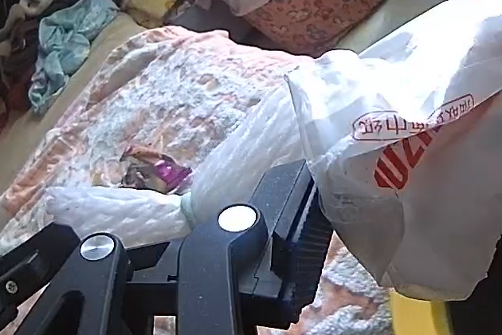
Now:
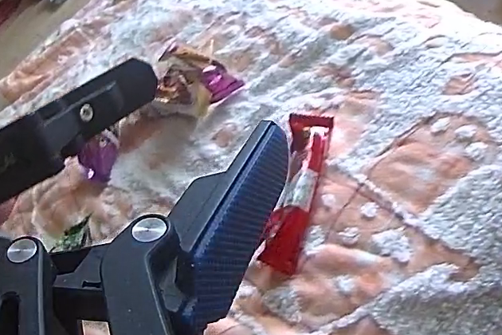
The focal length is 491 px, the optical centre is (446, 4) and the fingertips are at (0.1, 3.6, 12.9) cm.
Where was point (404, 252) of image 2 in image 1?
[318, 298]
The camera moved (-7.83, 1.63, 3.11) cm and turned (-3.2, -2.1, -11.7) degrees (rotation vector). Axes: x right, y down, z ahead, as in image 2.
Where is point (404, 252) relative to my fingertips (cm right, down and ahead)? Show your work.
In image 1: (318, 298)
Lens distortion: too large to triangulate
Estimated depth ≈ 22.5 cm
Right of the camera ≈ -2.1 cm
Down from the camera ≈ 12.6 cm
From the fingertips = (right, down, depth) − fingertips = (-2.1, 12.6, 22.5) − (0.1, 3.6, 12.9) = (-2.2, 9.0, 9.6) cm
If I closed now, would that point be between the fingertips? no
